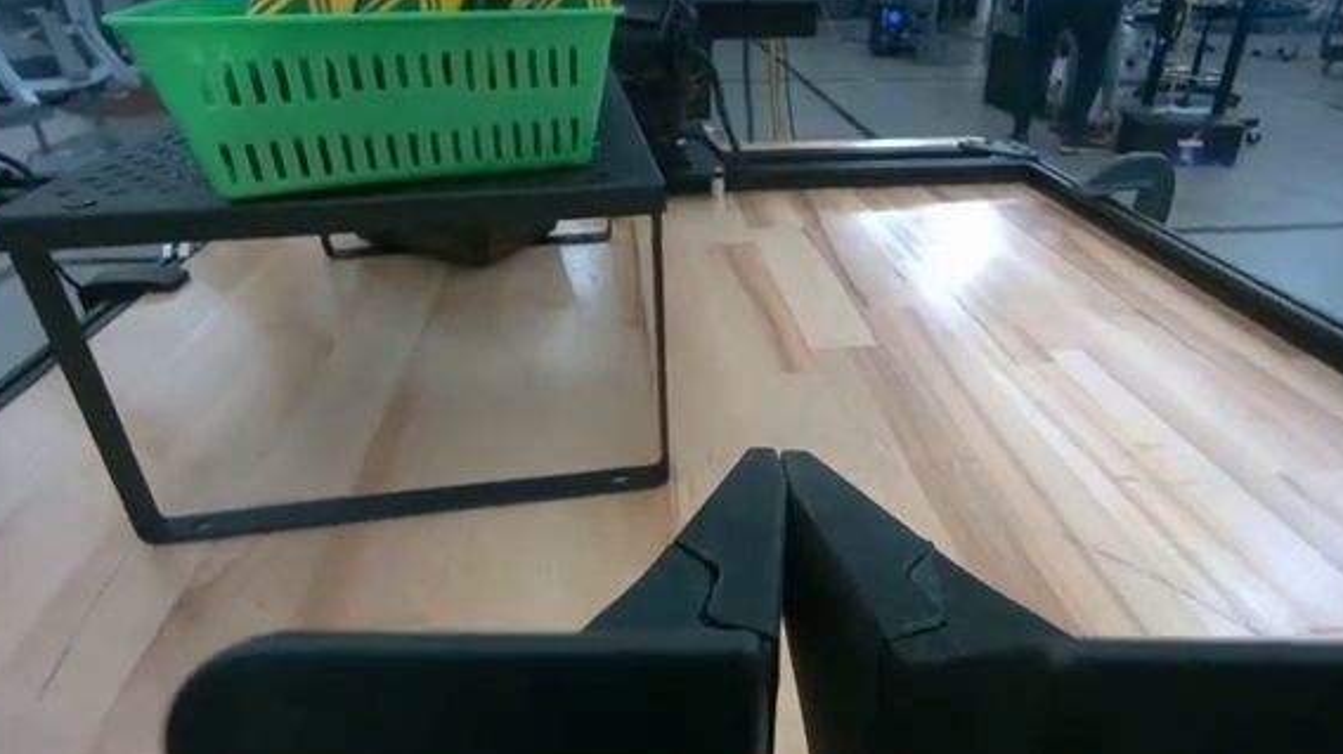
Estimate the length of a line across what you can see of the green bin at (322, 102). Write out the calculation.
Real size ≈ 5.5 cm
Opposite edges: (355, 185), (361, 15)
Size in the image = √((361 − 355)² + (185 − 15)²) = 170 px
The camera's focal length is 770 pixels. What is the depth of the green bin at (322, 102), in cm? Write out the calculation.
Depth = focal length × real size ÷ size in the image = 770 × 5.5 ÷ 170 = 24.9 cm
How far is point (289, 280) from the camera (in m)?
0.533
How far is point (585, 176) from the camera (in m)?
0.278
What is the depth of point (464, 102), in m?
0.256
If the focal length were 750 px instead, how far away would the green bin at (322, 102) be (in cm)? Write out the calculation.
Depth = focal length × real size ÷ size in the image = 750 × 5.5 ÷ 170 = 24.3 cm
